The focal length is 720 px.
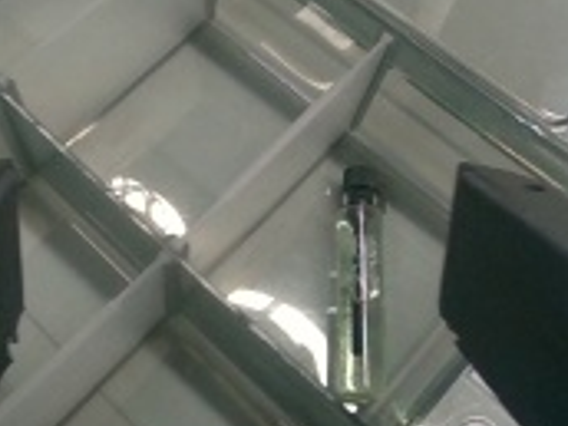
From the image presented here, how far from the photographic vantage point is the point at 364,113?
0.571ft

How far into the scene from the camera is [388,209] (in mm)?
178

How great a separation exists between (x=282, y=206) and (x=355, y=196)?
17 millimetres

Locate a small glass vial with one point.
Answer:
(355, 285)

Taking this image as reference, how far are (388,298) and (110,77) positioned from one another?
8.3 cm

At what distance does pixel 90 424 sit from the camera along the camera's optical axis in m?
0.151

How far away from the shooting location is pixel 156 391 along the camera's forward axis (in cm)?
15.5

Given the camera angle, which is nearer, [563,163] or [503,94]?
[563,163]

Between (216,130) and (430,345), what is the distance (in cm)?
7.1

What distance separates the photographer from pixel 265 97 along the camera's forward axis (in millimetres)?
185

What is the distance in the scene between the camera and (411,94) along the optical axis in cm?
18.9

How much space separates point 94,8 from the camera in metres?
0.140

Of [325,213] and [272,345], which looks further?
[325,213]

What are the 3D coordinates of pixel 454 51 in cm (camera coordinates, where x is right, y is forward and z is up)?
(4.4, 19.7, 4.3)

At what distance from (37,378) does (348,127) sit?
0.100 metres

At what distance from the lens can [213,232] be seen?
0.464ft

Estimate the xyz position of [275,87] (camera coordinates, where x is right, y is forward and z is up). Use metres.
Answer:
(-0.003, 0.186, 0.032)

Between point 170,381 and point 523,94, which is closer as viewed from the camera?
point 170,381
